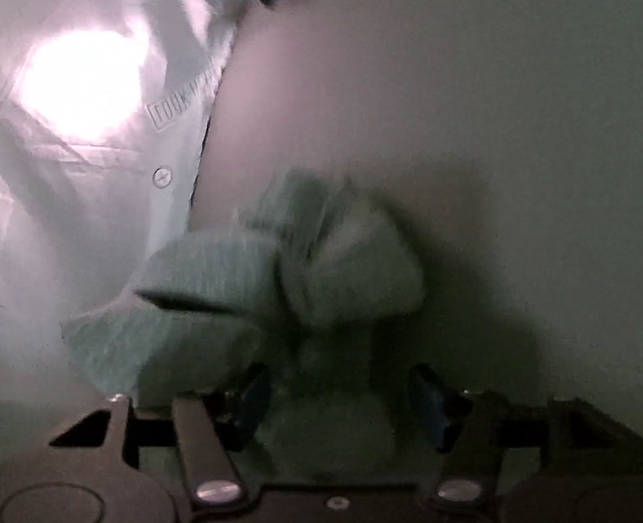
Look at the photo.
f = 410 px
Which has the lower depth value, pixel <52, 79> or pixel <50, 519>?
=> Pixel <50, 519>.
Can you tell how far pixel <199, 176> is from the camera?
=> About 507 mm.
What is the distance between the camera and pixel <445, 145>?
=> About 173 mm.
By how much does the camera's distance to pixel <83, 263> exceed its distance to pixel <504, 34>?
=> About 320 mm.
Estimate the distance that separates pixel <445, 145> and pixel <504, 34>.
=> About 59 mm.
